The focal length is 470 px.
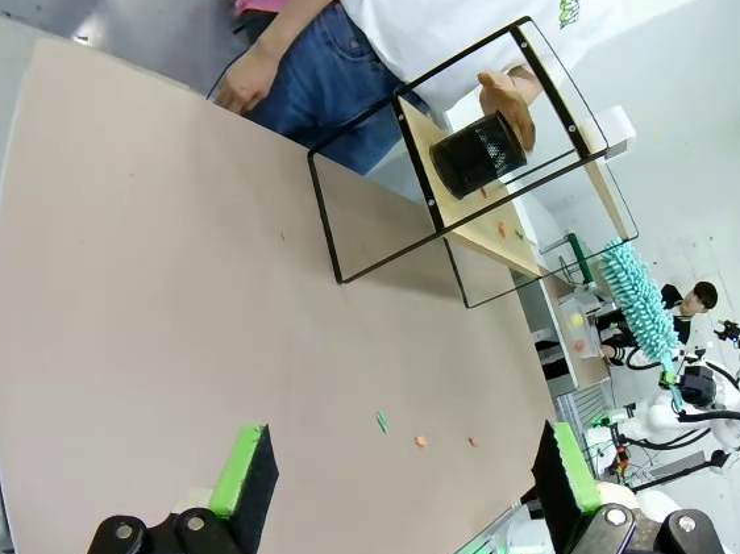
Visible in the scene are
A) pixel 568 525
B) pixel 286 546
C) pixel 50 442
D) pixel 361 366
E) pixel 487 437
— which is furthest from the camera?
pixel 487 437

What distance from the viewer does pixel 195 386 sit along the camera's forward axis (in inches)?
15.00

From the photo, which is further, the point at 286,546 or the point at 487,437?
the point at 487,437

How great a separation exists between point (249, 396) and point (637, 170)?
447.2 centimetres

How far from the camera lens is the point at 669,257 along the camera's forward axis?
11.812ft

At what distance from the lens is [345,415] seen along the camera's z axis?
0.53 m

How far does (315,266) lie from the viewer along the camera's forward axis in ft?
1.99

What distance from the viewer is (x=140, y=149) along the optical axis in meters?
0.44

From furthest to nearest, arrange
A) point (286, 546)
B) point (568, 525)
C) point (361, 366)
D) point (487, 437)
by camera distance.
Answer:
point (487, 437) → point (361, 366) → point (286, 546) → point (568, 525)

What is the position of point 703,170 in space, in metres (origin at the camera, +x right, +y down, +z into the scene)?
(3.008, -1.035, 3.512)

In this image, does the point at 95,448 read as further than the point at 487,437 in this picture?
No

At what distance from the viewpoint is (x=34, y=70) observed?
1.171ft

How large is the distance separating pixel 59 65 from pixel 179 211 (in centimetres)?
21.4

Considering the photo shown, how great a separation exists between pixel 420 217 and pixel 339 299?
41.4 centimetres

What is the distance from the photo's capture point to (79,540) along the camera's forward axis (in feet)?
0.78

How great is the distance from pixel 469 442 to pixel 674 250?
3.81m

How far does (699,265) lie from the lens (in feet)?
11.24

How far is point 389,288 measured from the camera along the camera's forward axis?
2.459 ft

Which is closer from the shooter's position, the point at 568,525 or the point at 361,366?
the point at 568,525

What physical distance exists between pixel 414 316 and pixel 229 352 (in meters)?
0.41

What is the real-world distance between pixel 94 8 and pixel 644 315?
1851 millimetres

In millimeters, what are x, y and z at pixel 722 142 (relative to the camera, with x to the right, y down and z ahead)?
(3223, -1319, 3431)

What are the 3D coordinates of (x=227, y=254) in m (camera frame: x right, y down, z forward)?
(-0.150, -0.025, 0.485)
